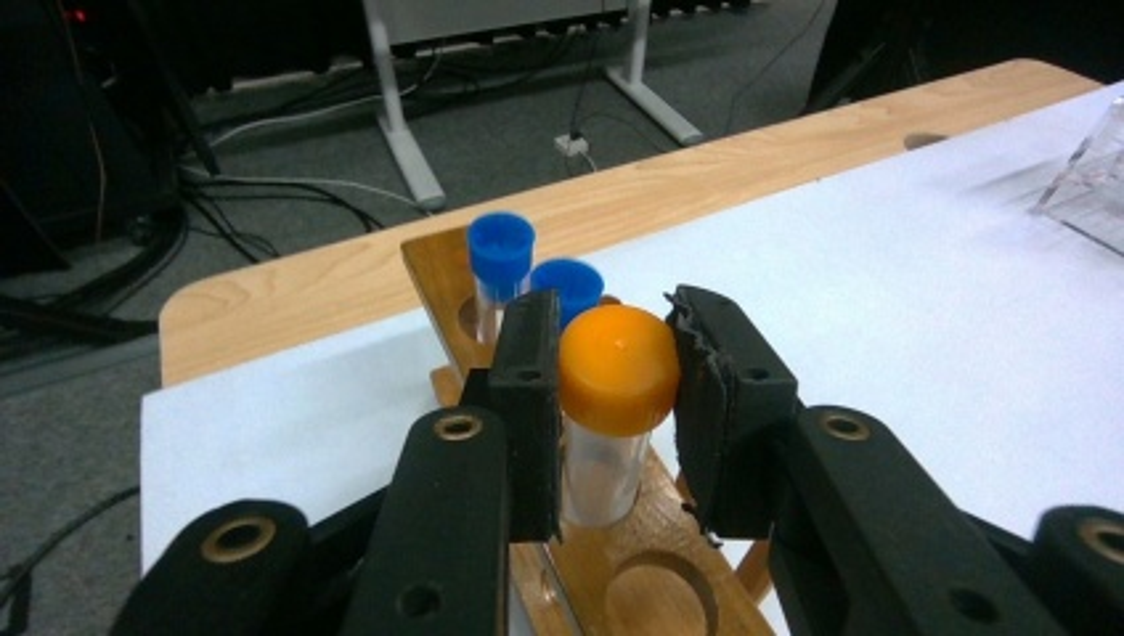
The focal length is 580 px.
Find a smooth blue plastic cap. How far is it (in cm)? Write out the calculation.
Position in the image: (502, 231)
Opposite edges: (501, 213), (501, 284)
Size in pixels = 284 - 213 = 71 px
Real size ~ 1.8 cm
Distance from the camera = focal length * real size / size in pixels = 580 * 1.8 / 71 = 14.7 cm
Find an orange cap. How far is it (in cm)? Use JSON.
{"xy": [618, 364], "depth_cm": 9.2}
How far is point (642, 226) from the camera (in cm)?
37.6
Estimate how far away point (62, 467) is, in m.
0.92
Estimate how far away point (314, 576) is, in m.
0.06
